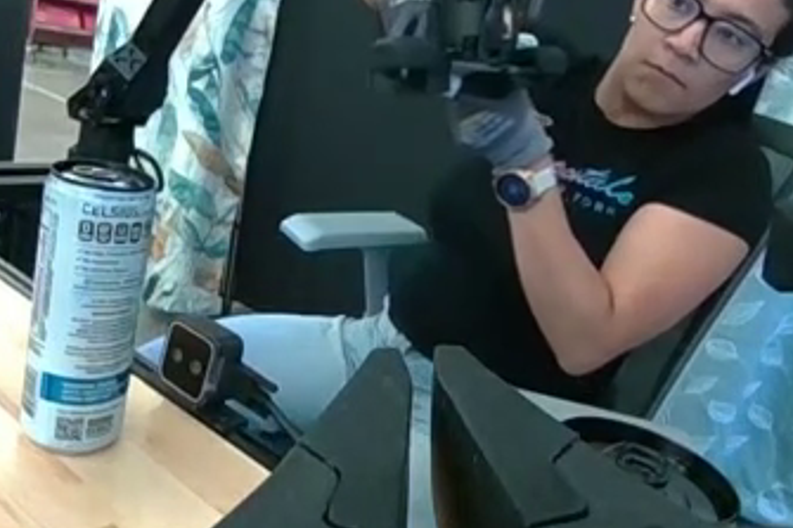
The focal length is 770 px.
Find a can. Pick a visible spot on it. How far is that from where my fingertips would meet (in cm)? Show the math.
Where the fingertips would meet: pixel (415, 390), depth ≈ 11.0 cm
Can: pixel (98, 192), depth ≈ 39.4 cm
Forward = object depth - fingertip depth = 39.4 - 11.0 = 28.4 cm
Right of the fingertips ≈ -13.7 cm
Down from the fingertips ≈ -5.1 cm
Distance = √(forward² + right² + down²) = √(28.4² + (-13.7)² + (-5.1)²) = 31.9 cm
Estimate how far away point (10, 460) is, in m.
0.42
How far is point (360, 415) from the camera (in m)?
0.08
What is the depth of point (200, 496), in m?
0.42
